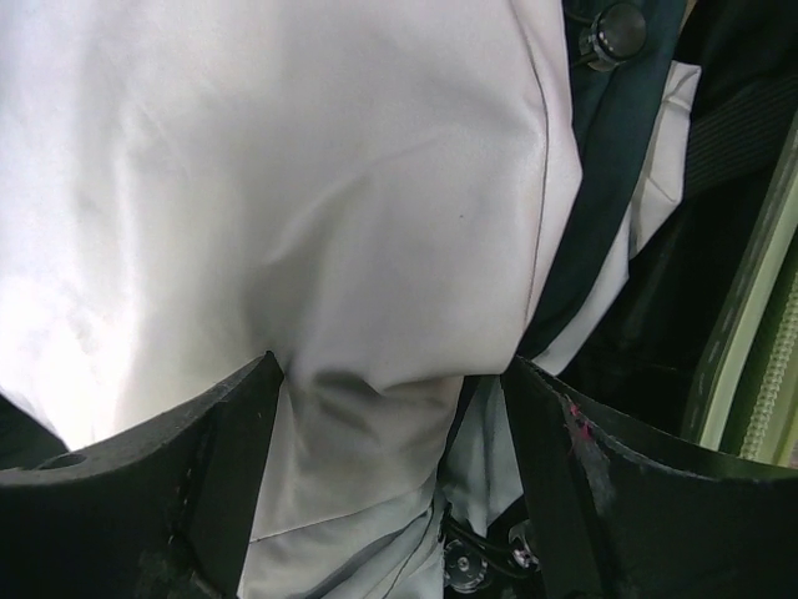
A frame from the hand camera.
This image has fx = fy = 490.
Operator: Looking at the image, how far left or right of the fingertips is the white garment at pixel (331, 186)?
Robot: 16 mm left
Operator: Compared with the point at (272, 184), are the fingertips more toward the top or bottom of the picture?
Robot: bottom
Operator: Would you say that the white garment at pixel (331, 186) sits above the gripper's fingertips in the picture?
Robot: yes
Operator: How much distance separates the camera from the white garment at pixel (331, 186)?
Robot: ~133 mm
